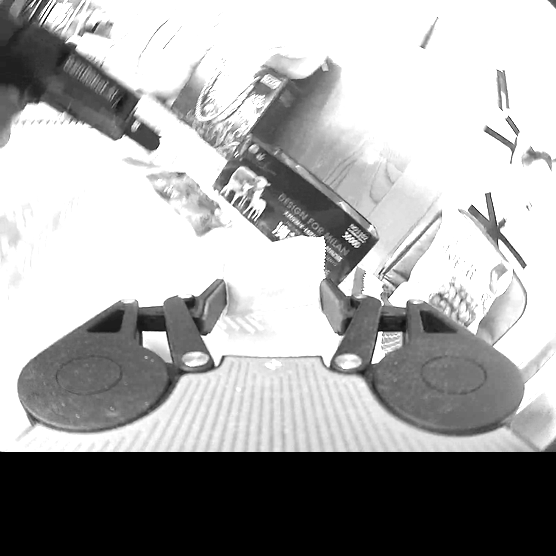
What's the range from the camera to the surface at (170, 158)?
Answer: Looks like 30.5 centimetres.
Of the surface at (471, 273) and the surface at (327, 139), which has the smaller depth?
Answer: The surface at (471, 273) is in front.
